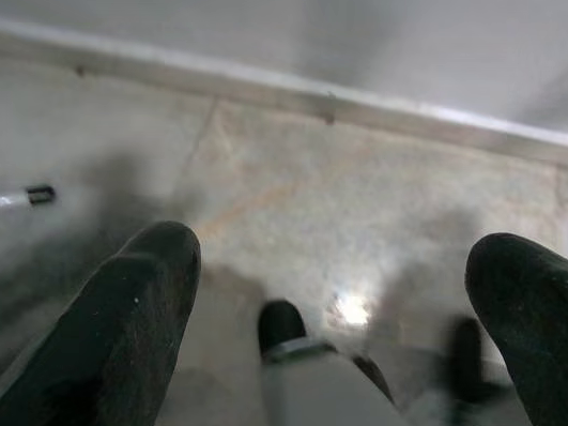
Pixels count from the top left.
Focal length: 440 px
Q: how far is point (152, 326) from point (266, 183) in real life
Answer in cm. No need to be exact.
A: I'd say 59 cm.
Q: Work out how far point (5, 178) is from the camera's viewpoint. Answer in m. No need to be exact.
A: Point (5, 178) sits about 0.64 m away.
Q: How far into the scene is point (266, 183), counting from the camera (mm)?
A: Maybe 664 mm.
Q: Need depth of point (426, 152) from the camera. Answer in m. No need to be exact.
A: Maybe 0.68 m.
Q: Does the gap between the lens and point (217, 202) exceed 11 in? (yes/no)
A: Yes
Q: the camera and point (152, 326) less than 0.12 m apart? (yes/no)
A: Yes
